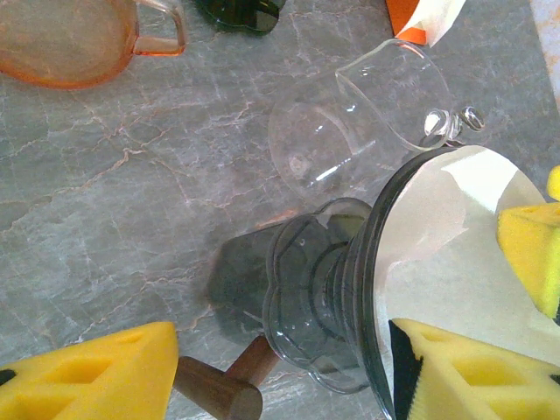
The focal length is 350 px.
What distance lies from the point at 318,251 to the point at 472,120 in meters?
0.164

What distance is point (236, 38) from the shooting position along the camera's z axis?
11.59 inches

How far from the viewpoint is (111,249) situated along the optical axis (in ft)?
0.722

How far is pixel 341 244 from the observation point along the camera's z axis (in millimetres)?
177

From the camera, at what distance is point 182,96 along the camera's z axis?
0.262m

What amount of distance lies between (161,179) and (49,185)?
0.068 m

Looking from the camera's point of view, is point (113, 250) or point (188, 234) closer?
point (113, 250)

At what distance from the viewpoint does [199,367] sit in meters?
0.185

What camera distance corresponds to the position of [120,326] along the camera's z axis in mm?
214

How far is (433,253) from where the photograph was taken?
0.380 ft

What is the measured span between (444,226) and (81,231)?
20.4cm

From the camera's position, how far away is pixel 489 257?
0.127 m

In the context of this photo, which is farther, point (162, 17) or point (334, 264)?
point (162, 17)

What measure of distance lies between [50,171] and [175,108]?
95 millimetres

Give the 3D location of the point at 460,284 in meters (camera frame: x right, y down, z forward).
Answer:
(0.065, 0.026, 0.120)

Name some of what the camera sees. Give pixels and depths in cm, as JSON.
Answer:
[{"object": "wooden handle", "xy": [219, 389], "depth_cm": 15.6}]

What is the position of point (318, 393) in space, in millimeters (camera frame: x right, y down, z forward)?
(33, 143, 268)
